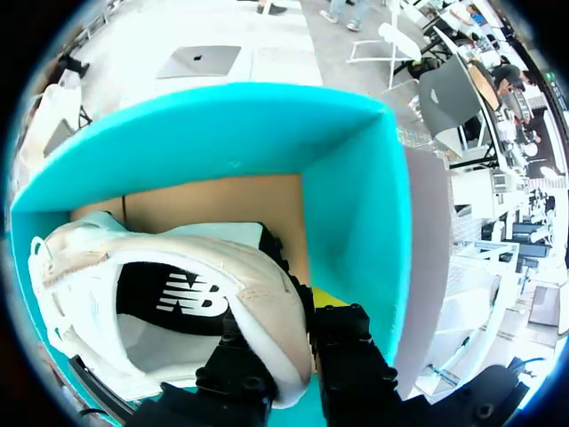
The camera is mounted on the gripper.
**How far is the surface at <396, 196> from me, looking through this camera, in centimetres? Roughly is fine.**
around 7 centimetres

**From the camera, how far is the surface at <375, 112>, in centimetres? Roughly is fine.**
around 7 centimetres

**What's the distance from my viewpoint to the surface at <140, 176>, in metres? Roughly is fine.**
around 0.11 metres

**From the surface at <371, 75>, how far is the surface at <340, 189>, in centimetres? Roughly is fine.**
around 168 centimetres

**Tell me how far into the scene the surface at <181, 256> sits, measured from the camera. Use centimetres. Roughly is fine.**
around 7 centimetres

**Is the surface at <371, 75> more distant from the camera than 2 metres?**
no

